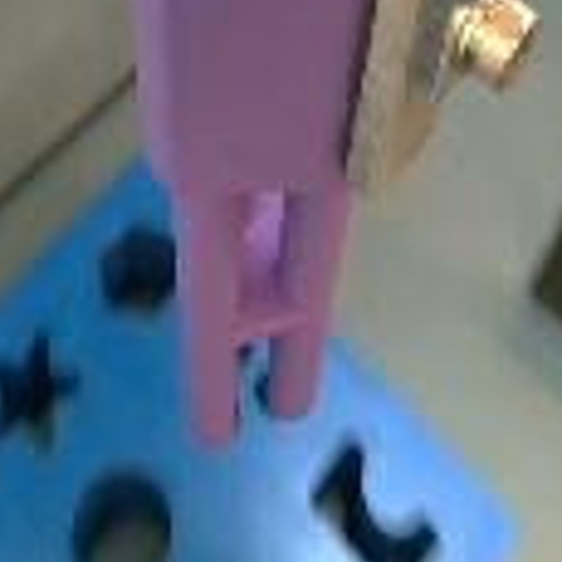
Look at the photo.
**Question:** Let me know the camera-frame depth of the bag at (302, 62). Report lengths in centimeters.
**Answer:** not in view

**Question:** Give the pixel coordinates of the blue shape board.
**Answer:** (144, 535)

